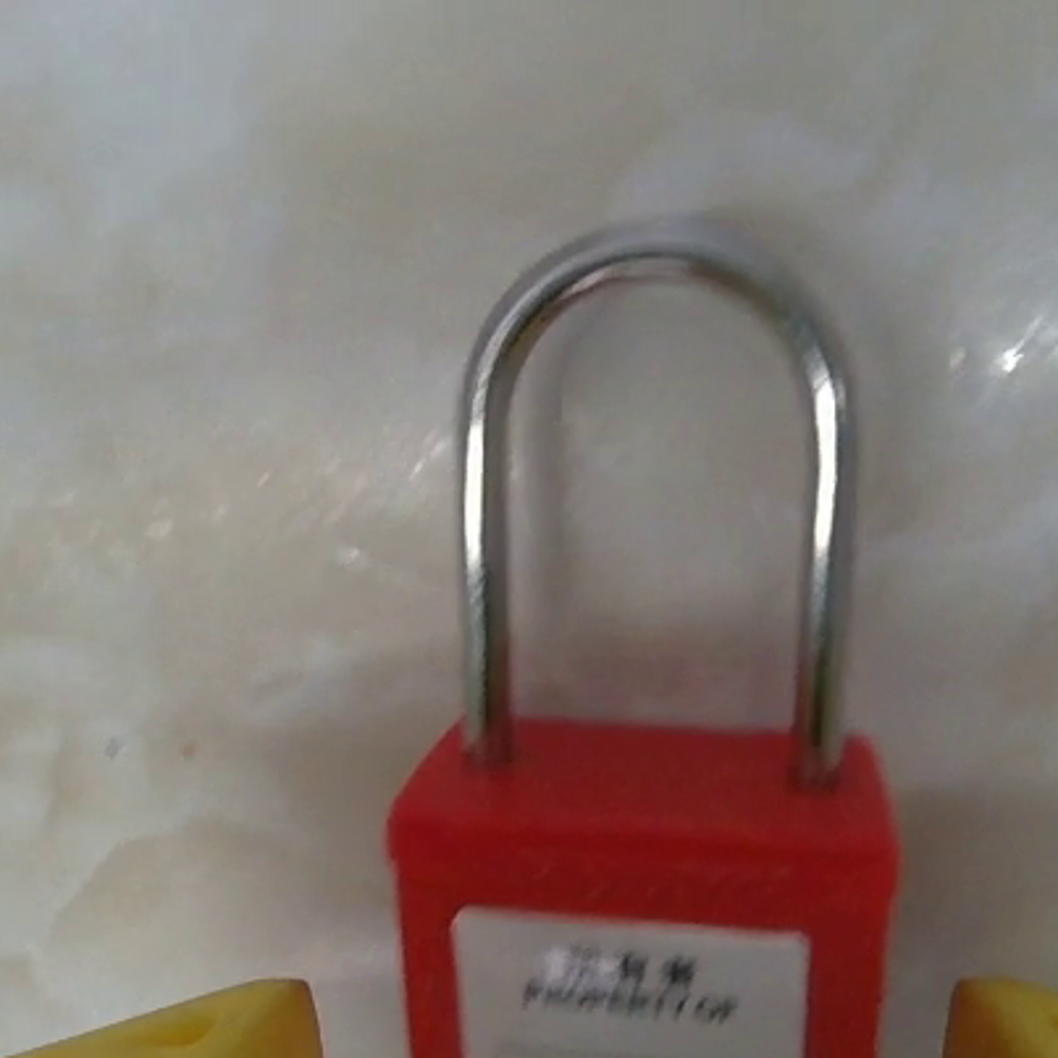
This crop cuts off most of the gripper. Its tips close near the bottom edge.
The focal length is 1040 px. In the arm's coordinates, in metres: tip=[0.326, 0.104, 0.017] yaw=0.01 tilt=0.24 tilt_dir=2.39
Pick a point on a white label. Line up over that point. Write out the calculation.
White label: pixel (628, 1048)
Going straight down, the gripper lands at: (632, 1031)
Gap right in the image: about 0.001 m
Gap up in the image: about 0.007 m
Image right, in the arm's axes = (cos(yaw), sin(yaw)) = (cos(0.01), sin(0.01)) = (1.000, 0.010)
Image up, in the arm's axes = (-sin(yaw), cos(yaw)) = (-0.010, 1.000)
Move = gap right * image right + gap up * image up = 0.001 * (1.000, 0.010) + 0.007 * (-0.010, 1.000) = (0.001, 0.007) m
Target = tip + move = (0.326, 0.104) + (0.001, 0.007) = (0.327, 0.111) m
Length of the move = sqrt(0.001^2 + 0.007^2) = 0.007 m
Lined up to begin with (within 0.02 m)? 0.007 < 0.02, so yes
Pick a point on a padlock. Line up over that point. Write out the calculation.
Padlock: pixel (644, 912)
Going straight down, the gripper lands at: (632, 1031)
Gap right in the image: about 0.002 m
Gap up in the image: about 0.019 m
Image right, in the arm's axes = (cos(yaw), sin(yaw)) = (cos(0.01), sin(0.01)) = (1.000, 0.010)
Image up, in the arm's axes = (-sin(yaw), cos(yaw)) = (-0.010, 1.000)
Move = gap right * image right + gap up * image up = 0.002 * (1.000, 0.010) + 0.019 * (-0.010, 1.000) = (0.002, 0.019) m
Target = tip + move = (0.326, 0.104) + (0.002, 0.019) = (0.328, 0.123) m
Length of the move = sqrt(0.002^2 + 0.019^2) = 0.019 m
Lined up to begin with (within 0.02 m)? 0.019 < 0.02, so yes
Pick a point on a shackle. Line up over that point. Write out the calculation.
Shackle: pixel (704, 250)
Going straight down, the gripper lands at: (632, 1031)
Gap right in the image: about 0.005 m
Gap up in the image: about 0.067 m
Image right, in the arm's axes = (cos(yaw), sin(yaw)) = (cos(0.01), sin(0.01)) = (1.000, 0.010)
Image up, in the arm's axes = (-sin(yaw), cos(yaw)) = (-0.010, 1.000)
Move = gap right * image right + gap up * image up = 0.005 * (1.000, 0.010) + 0.067 * (-0.010, 1.000) = (0.004, 0.067) m
Target = tip + move = (0.326, 0.104) + (0.004, 0.067) = (0.330, 0.171) m
Length of the move = sqrt(0.004^2 + 0.067^2) = 0.067 m
Lined up to begin with (within 0.02 m)? 0.067 >= 0.02, so no
